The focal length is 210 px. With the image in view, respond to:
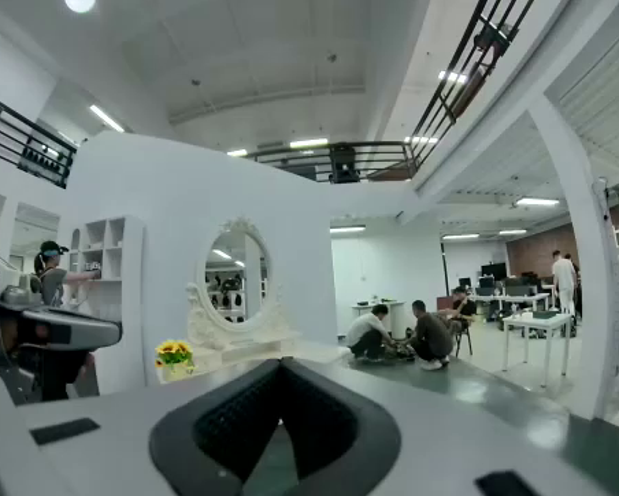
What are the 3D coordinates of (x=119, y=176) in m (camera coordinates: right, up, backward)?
(-2.300, 0.936, -1.879)

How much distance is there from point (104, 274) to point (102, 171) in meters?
1.545

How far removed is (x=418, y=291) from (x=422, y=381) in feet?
8.967

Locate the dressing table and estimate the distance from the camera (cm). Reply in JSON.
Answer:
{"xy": [249, 352], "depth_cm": 105.2}

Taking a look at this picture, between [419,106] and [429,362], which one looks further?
[419,106]

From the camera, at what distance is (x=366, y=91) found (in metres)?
4.965

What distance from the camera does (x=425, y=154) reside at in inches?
143.97

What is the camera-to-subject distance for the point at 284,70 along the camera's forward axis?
4.259m

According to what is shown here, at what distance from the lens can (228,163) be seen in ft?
6.321

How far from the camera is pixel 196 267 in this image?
1.009 meters

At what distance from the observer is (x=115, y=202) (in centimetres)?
181.0

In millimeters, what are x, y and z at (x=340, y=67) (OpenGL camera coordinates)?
(901, 4498, -4352)

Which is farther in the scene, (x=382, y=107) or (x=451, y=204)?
(x=382, y=107)

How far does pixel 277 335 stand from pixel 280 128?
21.659 feet

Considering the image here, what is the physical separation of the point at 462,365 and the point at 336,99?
6.539 metres

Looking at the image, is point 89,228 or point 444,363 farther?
point 444,363

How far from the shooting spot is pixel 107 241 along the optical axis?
152.5 centimetres

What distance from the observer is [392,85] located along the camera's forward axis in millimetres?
3735
